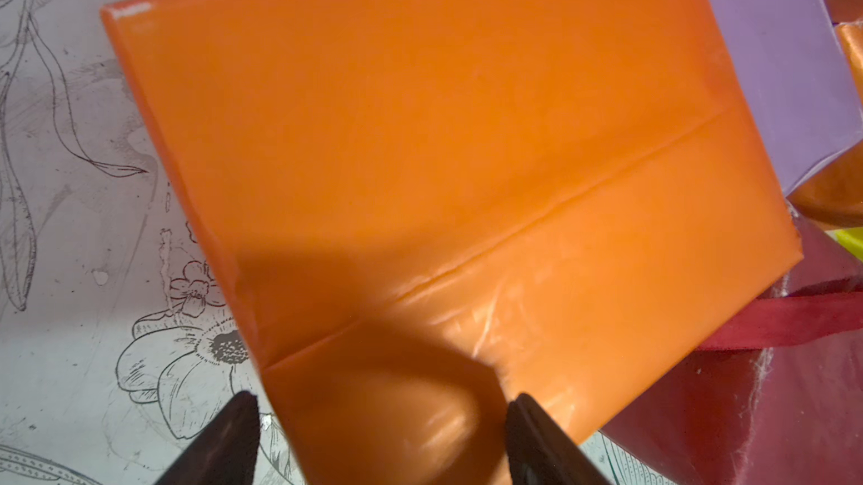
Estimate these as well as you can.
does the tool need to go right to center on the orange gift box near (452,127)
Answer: Yep
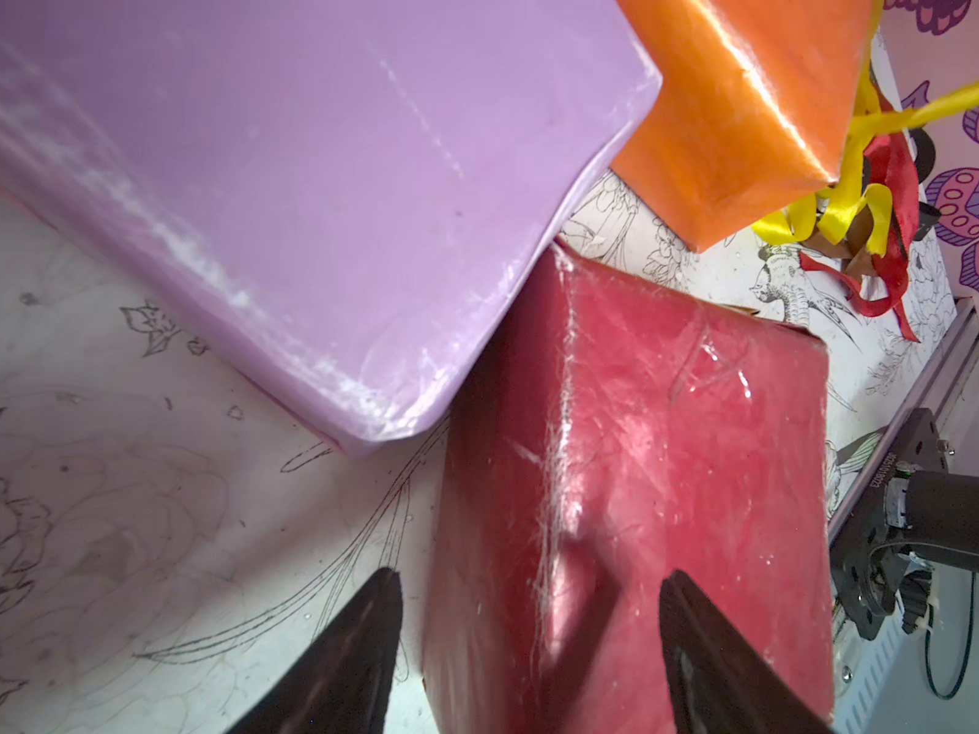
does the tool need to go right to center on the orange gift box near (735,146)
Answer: Yep
